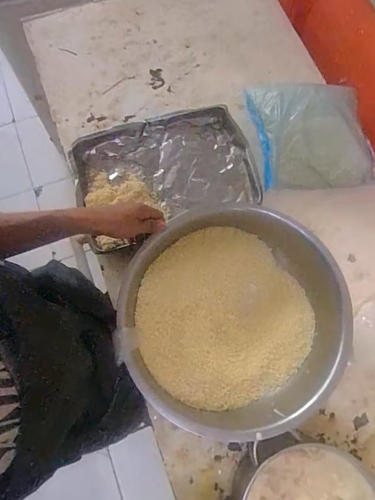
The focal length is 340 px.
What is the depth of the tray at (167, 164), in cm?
76.2
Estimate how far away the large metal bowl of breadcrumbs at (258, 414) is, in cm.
62.0
